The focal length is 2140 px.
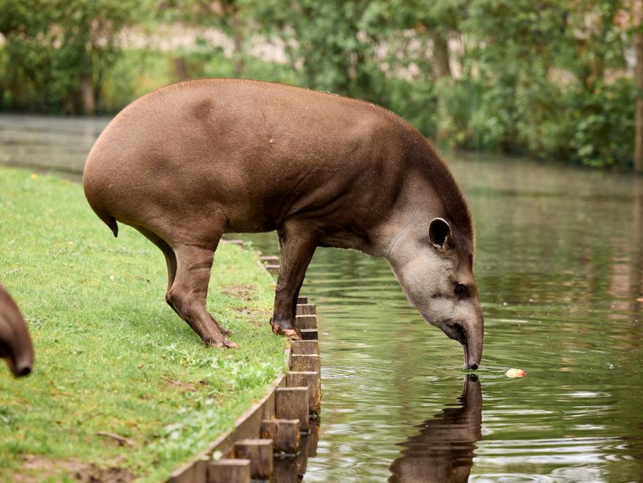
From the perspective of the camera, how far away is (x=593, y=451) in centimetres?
1341

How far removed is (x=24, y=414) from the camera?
11733 mm

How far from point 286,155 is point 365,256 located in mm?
15337

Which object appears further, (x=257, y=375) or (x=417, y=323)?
(x=417, y=323)

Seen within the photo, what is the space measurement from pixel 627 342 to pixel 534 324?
1.56 m

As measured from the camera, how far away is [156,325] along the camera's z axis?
16.6 metres

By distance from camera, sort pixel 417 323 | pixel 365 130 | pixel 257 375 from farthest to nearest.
pixel 417 323 → pixel 365 130 → pixel 257 375

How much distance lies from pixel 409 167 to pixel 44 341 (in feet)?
11.9

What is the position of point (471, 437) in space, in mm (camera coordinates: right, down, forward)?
(987, 1287, 14058)

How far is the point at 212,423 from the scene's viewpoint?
38.3 ft

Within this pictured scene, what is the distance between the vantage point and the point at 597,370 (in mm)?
17523

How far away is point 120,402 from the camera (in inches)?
491

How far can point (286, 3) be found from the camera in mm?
77124

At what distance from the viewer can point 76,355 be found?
46.3 ft

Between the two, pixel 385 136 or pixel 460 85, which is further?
pixel 460 85

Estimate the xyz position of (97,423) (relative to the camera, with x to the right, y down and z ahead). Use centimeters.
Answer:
(-123, 100, 1180)

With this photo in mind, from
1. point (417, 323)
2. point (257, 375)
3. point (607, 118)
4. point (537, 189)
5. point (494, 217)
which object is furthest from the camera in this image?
point (607, 118)

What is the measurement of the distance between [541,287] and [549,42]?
3635 cm

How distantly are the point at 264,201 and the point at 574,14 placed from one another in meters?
41.4

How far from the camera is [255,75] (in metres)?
79.6

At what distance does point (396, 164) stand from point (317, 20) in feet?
193

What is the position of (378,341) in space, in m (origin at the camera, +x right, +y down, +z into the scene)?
(0.51, 0.90, 19.17)

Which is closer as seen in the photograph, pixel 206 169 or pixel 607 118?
pixel 206 169
